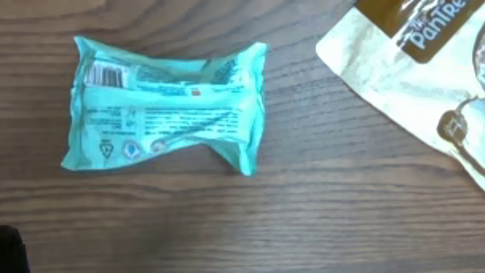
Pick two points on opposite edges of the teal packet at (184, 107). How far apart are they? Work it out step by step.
Actual size ≈ 12.2 cm
Endpoints: (71, 103), (264, 110)
Size in pixels = sqrt((264 - 71)^2 + (110 - 103)^2) = 193 px
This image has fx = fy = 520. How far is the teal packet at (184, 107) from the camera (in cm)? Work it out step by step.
Depth = focal length * actual size / size in pixels = 520 * 12.2 / 193 = 32.9 cm
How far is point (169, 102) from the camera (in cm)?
32.0
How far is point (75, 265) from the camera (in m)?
0.33
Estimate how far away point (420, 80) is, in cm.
37.9
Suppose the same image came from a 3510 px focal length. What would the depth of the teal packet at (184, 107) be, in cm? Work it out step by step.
Depth = focal length * actual size / size in pixels = 3510 * 12.2 / 193 = 221.9 cm
